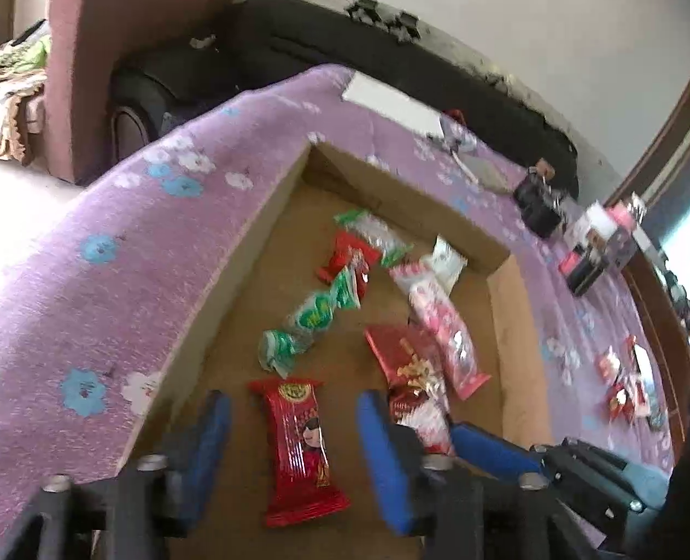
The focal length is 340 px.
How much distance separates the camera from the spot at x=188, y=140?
Approx. 23.5 cm
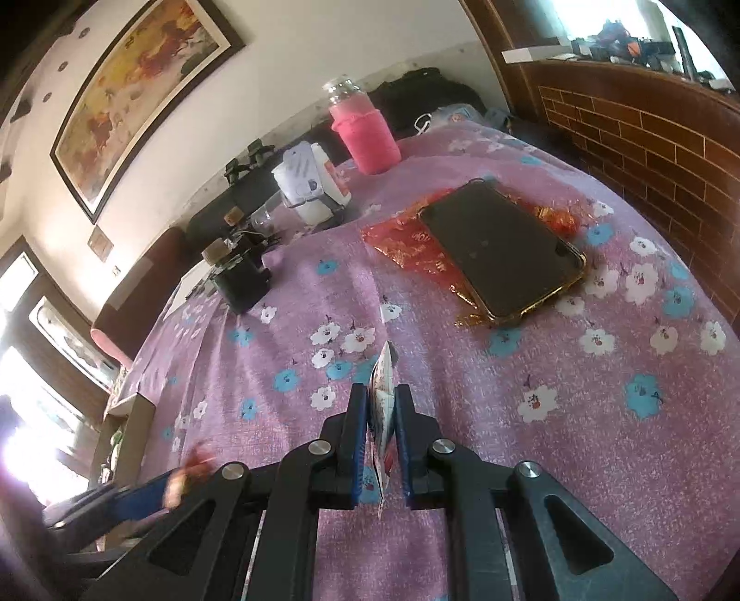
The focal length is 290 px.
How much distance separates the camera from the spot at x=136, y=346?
Approx. 112.4 cm
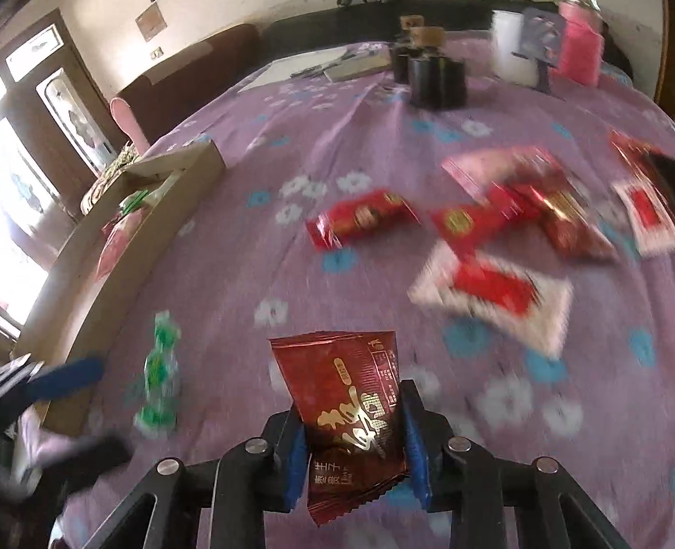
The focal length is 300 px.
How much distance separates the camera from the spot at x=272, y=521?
Approx. 9.8 cm
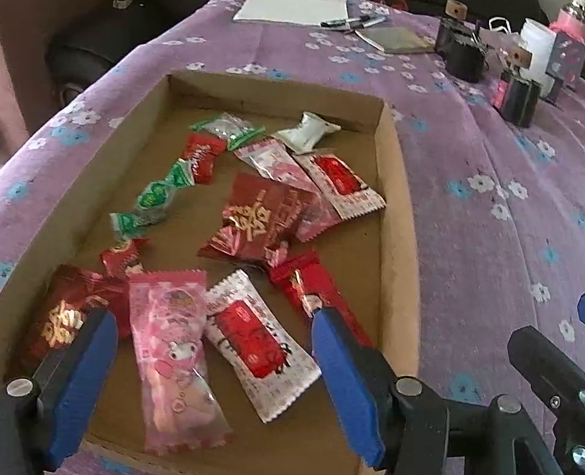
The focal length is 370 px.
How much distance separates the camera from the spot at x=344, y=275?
Approx. 22.8 cm
